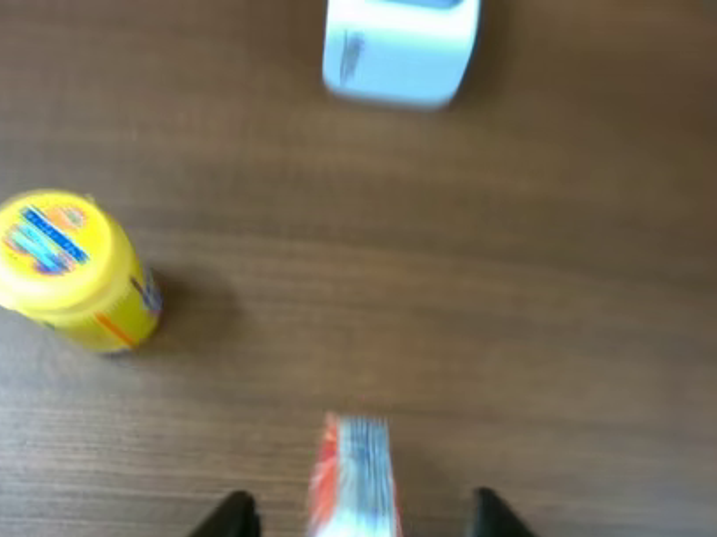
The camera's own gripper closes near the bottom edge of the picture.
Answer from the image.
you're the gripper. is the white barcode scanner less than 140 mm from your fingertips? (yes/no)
no
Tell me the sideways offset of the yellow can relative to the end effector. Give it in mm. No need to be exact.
left 121
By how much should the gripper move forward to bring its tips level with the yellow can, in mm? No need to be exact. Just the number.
144
